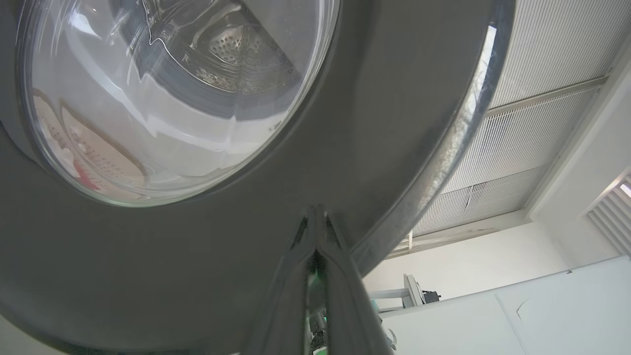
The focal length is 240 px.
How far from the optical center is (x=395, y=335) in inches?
49.64

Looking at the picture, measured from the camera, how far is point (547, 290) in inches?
47.04

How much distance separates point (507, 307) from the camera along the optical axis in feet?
3.961

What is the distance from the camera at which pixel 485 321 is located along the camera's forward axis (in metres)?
1.198

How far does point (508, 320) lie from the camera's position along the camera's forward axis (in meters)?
1.172

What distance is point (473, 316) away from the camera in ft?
4.027
